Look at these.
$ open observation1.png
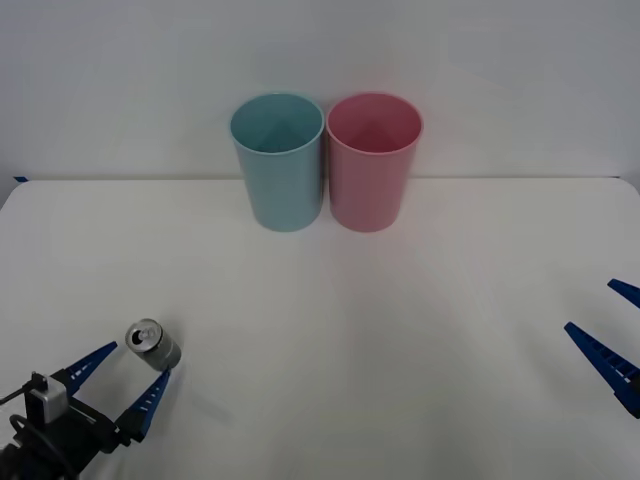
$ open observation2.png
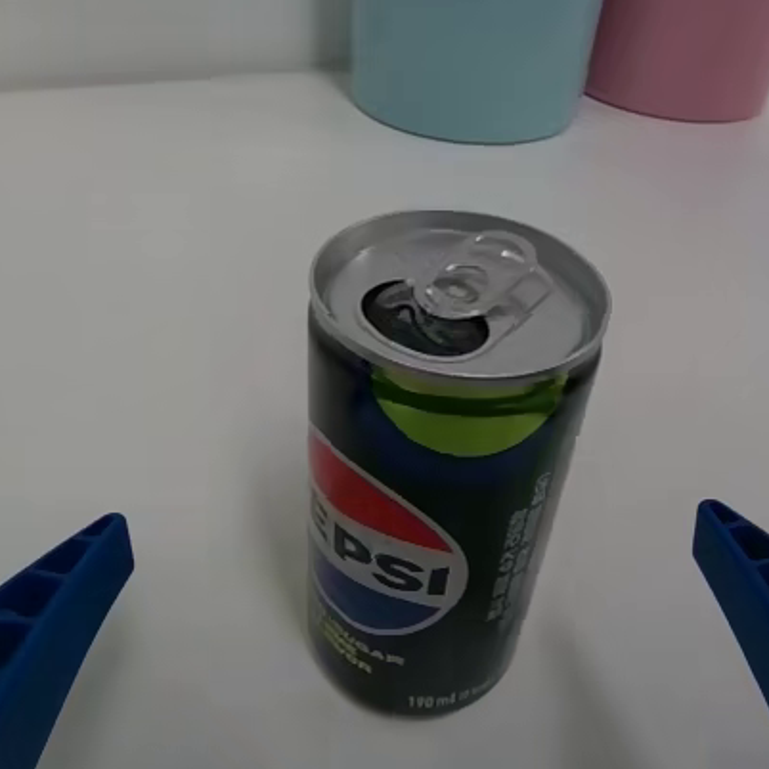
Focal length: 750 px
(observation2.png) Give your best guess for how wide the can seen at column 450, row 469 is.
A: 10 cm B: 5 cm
B: 5 cm
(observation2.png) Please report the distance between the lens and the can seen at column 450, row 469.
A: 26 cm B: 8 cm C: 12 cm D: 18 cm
C: 12 cm
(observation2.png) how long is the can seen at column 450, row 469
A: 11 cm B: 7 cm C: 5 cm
A: 11 cm
